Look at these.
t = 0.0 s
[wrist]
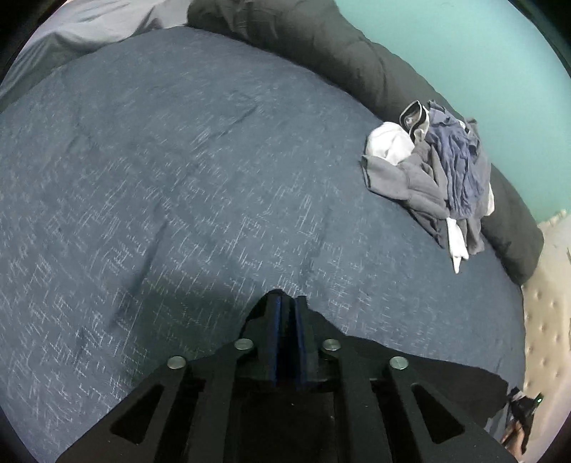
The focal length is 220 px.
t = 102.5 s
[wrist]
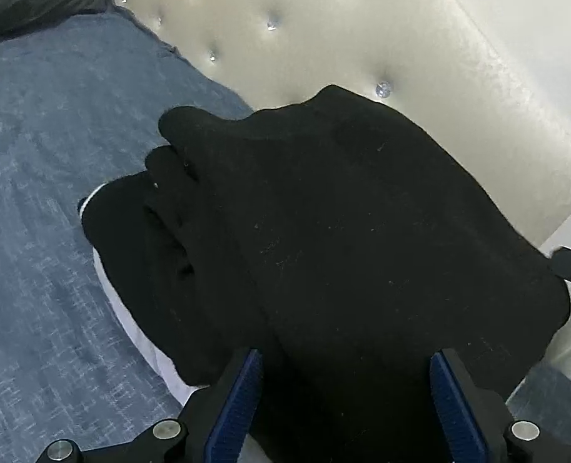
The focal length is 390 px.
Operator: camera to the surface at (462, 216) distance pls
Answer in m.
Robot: about 0.208 metres
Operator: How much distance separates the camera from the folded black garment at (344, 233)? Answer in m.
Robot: about 0.183 metres
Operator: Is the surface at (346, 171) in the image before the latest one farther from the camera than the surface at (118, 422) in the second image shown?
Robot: yep
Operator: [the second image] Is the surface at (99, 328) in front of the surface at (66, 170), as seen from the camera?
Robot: yep
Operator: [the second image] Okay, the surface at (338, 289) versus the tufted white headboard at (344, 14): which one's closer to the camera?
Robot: the surface at (338, 289)
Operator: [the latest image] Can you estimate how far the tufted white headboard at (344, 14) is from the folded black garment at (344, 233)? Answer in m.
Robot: about 0.348 metres
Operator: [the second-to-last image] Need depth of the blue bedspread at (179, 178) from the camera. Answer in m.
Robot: about 0.177 metres
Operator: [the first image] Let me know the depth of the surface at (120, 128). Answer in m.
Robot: about 0.167 metres
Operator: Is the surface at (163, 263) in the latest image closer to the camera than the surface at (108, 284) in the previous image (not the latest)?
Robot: nope
